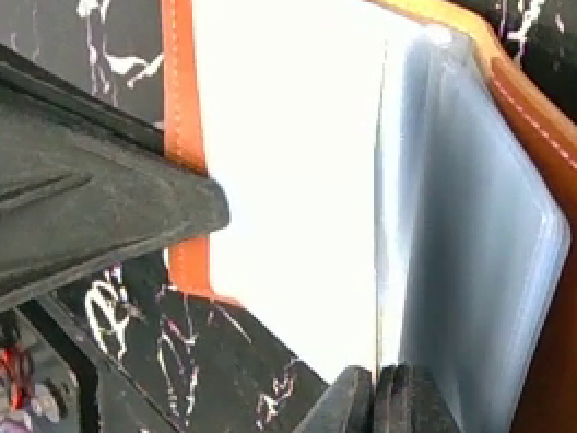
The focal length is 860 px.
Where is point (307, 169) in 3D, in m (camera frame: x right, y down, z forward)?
(0.005, -0.010, 0.193)

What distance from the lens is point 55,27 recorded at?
28.7cm

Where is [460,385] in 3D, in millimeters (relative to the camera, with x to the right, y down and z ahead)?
(29, 29, 142)

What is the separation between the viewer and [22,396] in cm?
42.7

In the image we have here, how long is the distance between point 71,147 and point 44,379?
211 millimetres

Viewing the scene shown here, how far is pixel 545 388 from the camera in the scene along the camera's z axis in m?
0.139

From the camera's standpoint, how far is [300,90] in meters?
0.185

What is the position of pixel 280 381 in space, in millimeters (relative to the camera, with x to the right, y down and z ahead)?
(-2, 49, 254)

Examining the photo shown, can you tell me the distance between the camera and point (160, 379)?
315 millimetres

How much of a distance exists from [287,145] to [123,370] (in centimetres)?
17.4

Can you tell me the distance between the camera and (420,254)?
0.510ft

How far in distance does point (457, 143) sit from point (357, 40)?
3.4 cm

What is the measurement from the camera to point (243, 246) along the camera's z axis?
22.2cm

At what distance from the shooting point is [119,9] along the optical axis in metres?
0.254

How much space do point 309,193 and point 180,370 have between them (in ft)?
0.419

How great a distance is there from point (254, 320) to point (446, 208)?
117 millimetres

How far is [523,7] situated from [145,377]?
220mm

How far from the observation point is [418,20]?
0.521 ft
